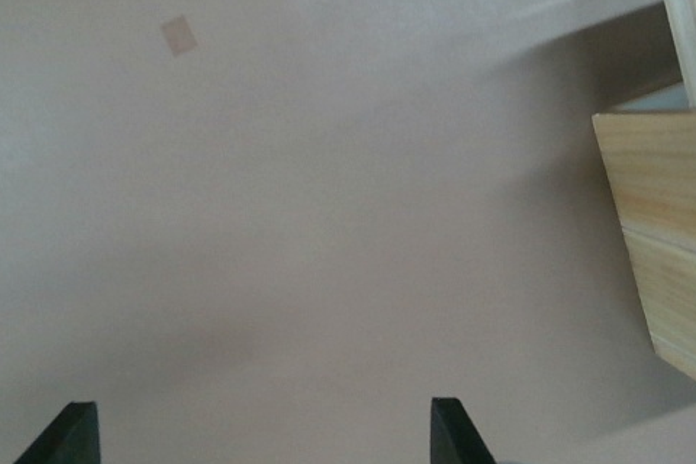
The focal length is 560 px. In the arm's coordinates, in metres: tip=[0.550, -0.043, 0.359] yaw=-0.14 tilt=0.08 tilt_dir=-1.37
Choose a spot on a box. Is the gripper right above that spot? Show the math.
Box: pixel (689, 235)
Going straight down, the gripper lands at: (281, 201)
Offset right in the picture ≈ 0.327 m
Offset up in the picture ≈ -0.020 m
Picture right, in the arm's axes = (cos(yaw), sin(yaw)) = (cos(-0.14), sin(-0.14)) = (0.990, -0.140)
Picture up, in the arm's axes = (-sin(yaw), cos(yaw)) = (0.140, 0.990)
Move = offset right * picture right + offset up * picture up = 0.327 * (0.990, -0.140) + (-0.020) * (0.140, 0.990) = (0.321, -0.066) m
Target = tip + move = (0.550, -0.043) + (0.321, -0.066) = (0.871, -0.109) m
Distance to move = sqrt(0.321^2 + (-0.066)^2) = 0.328 m
Lined up (within 0.02 m)? 0.328 >= 0.02, so no
